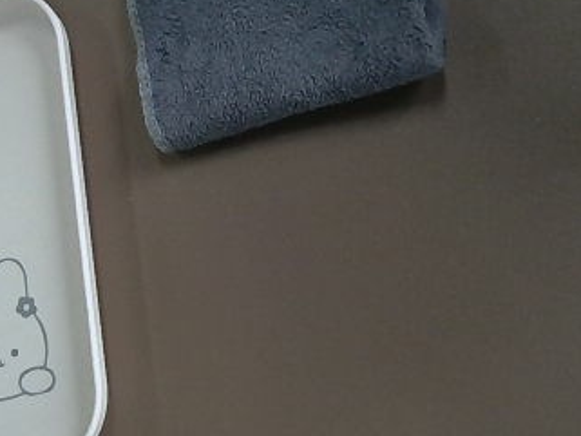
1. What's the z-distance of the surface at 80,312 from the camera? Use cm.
35.8 centimeters
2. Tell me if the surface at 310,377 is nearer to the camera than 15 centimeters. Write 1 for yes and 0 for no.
0
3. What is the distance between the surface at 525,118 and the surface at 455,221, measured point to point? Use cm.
4.5 centimeters
